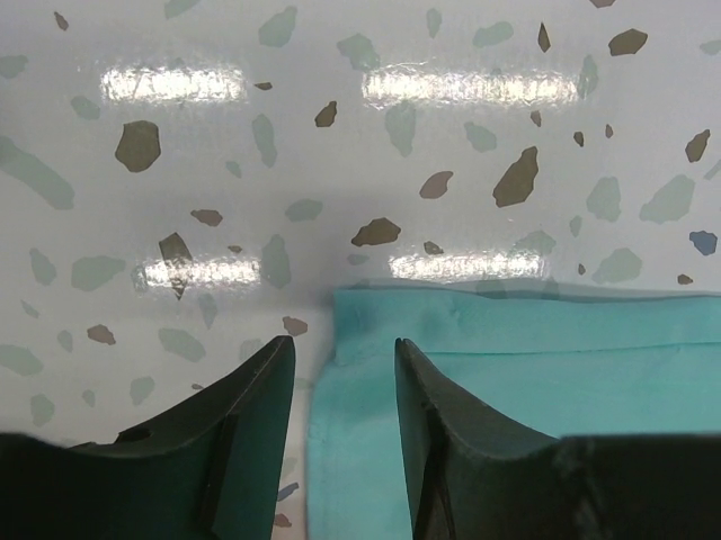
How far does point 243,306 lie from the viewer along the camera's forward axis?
7.03 inches

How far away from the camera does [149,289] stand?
0.17 meters

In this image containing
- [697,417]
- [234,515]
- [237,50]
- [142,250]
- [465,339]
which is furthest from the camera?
[697,417]

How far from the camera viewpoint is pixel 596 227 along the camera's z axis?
0.18m

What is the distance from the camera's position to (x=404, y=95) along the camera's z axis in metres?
0.15

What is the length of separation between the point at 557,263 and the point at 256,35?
14.4 cm

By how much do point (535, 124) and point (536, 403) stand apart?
129 millimetres

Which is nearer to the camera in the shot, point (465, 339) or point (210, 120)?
point (210, 120)

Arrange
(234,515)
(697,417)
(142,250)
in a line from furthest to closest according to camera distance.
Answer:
(697,417), (142,250), (234,515)

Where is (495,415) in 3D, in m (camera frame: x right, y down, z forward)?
(0.024, 0.027, 0.082)

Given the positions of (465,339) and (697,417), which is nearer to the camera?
(465,339)

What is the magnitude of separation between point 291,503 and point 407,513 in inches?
2.40

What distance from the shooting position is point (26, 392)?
0.18 metres

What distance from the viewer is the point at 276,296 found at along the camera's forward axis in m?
0.18

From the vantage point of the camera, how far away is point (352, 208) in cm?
16.8

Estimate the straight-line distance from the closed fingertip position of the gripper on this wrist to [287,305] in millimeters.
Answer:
42

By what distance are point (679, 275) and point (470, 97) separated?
12.5 centimetres

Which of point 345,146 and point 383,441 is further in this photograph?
point 383,441

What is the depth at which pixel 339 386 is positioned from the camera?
196mm

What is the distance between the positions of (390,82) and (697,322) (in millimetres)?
177

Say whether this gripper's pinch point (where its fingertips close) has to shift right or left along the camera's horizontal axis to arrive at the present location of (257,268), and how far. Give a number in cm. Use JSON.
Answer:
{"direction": "left", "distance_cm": 3.5}

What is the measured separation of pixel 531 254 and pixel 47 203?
0.611 ft

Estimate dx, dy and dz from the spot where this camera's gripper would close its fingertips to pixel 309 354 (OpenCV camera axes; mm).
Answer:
(-17, 11, 41)

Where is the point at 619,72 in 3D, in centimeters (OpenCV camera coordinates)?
(9.2, -7.4, 15.9)

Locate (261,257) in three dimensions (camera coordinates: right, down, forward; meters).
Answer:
(-0.041, -0.007, 0.172)

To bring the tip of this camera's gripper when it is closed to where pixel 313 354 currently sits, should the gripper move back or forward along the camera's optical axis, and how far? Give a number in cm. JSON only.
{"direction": "forward", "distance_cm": 4.2}

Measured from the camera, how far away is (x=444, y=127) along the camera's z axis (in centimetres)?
16.0
